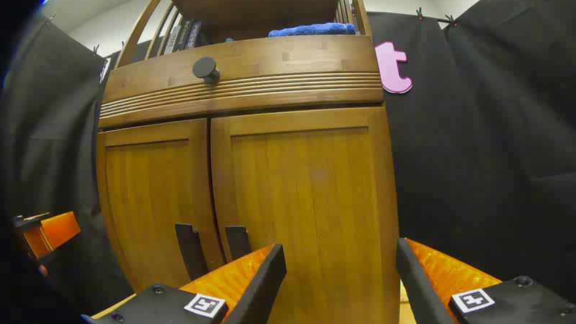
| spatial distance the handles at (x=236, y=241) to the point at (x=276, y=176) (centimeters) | 13 |
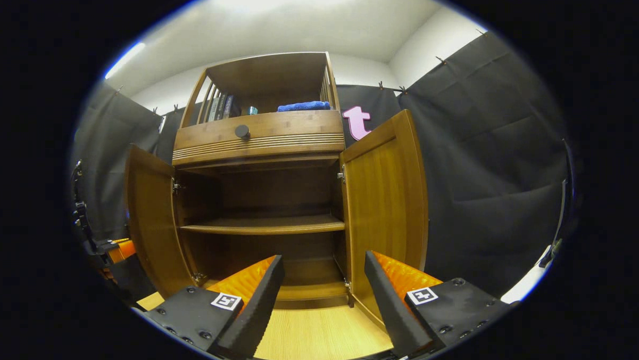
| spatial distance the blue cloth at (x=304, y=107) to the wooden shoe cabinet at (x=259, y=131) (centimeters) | 17 |
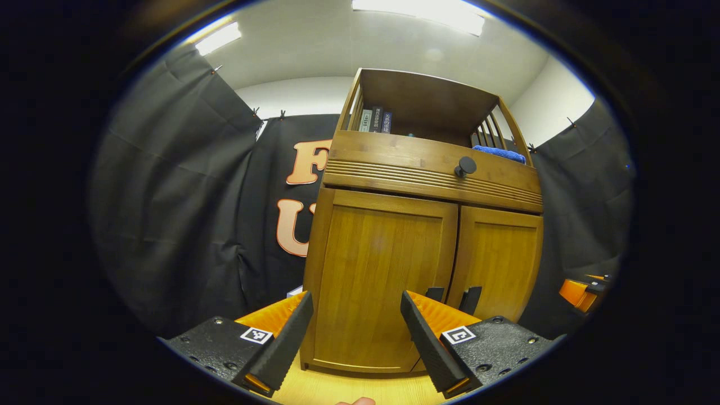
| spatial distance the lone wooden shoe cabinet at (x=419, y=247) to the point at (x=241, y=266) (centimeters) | 99 |
